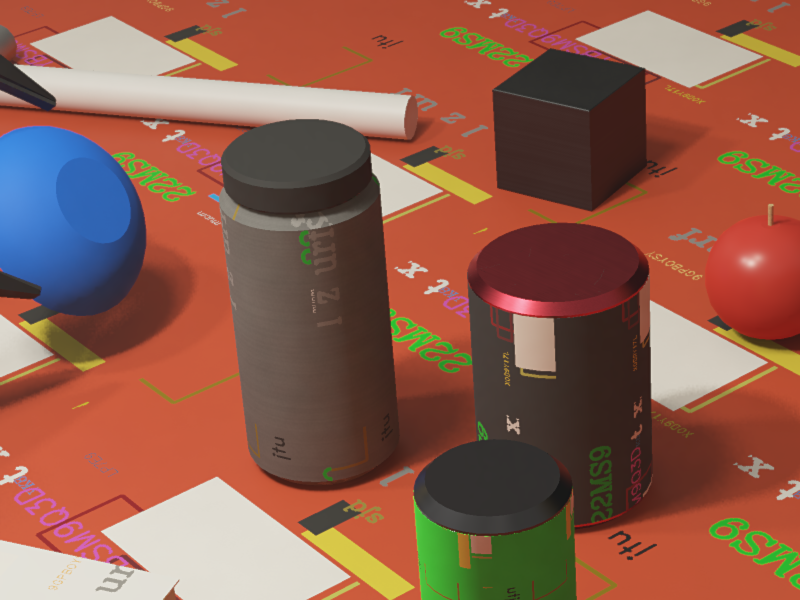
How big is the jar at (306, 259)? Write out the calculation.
Physical size ≈ 15.7 cm
Opposite edges: (291, 120), (331, 483)
Size in the image = sqrt((331 - 291)^2 + (483 - 120)^2) = 365 px
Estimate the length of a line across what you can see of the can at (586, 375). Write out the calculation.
Physical size ≈ 7.2 cm
Opposite edges: (473, 377), (650, 374)
Size in the image = sqrt((650 - 473)^2 + (377 - 374)^2) = 177 px
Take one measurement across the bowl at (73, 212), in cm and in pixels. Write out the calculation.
Physical size ≈ 8.8 cm
Opposite edges: (73, 132), (73, 314)
Size in the image = 314 - 132 = 182 px
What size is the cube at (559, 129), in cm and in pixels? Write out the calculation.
Physical size ≈ 8.2 cm
Opposite edges: (494, 131), (645, 128)
Size in the image = sqrt((645 - 494)^2 + (131 - 128)^2) = 151 px
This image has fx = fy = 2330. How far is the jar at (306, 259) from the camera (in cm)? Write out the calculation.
Depth = focal length * physical size / size in the image = 2330 * 15.7 / 365 = 100.2 cm
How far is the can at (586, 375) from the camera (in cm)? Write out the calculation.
Depth = focal length * physical size / size in the image = 2330 * 7.2 / 177 = 94.8 cm
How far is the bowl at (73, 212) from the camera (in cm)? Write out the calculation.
Depth = focal length * physical size / size in the image = 2330 * 8.8 / 182 = 112.7 cm
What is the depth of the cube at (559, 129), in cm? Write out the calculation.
Depth = focal length * physical size / size in the image = 2330 * 8.2 / 151 = 126.5 cm
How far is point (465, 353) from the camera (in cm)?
109.8
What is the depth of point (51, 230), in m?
1.067
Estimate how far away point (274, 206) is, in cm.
94.0
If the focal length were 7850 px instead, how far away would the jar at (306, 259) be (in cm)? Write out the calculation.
Depth = focal length * physical size / size in the image = 7850 * 15.7 / 365 = 337.7 cm
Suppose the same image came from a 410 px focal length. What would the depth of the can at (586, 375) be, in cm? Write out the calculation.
Depth = focal length * physical size / size in the image = 410 * 7.2 / 177 = 16.7 cm
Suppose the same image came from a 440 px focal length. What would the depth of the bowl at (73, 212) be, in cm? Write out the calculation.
Depth = focal length * physical size / size in the image = 440 * 8.8 / 182 = 21.3 cm
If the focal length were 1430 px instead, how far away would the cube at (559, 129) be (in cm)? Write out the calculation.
Depth = focal length * physical size / size in the image = 1430 * 8.2 / 151 = 77.7 cm
